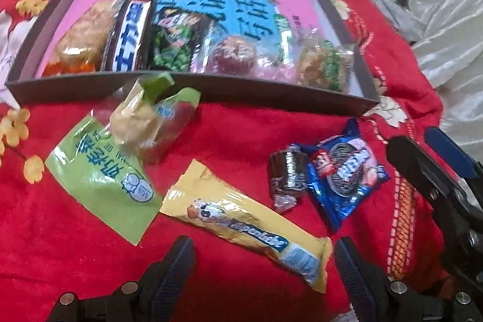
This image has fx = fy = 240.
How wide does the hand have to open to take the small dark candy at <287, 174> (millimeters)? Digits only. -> 26
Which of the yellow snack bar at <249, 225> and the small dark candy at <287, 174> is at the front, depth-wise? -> yellow snack bar
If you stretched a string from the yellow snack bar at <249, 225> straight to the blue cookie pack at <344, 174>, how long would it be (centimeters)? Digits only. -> 8.3
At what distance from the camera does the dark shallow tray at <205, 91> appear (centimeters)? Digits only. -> 13.8
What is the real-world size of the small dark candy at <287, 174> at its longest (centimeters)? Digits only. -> 4.3
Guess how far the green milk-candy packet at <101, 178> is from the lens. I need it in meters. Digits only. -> 0.108
